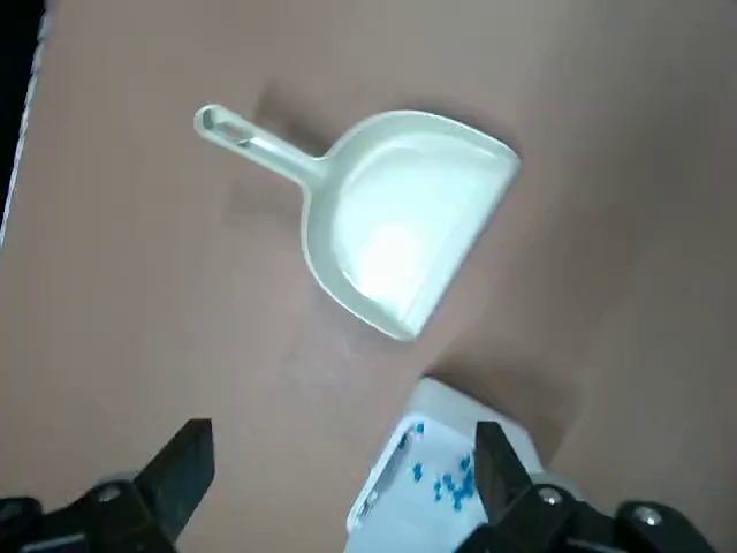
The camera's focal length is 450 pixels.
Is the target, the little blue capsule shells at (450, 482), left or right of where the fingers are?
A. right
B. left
A

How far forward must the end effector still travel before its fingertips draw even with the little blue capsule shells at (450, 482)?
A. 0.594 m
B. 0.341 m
B

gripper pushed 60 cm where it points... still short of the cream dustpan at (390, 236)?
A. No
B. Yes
A

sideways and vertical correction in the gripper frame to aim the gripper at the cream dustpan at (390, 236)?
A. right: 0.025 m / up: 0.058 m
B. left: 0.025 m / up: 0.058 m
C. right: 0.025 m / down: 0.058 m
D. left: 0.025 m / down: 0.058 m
A

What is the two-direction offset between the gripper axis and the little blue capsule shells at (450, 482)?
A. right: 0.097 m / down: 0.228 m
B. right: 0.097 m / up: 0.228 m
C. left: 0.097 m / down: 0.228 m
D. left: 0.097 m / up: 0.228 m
A

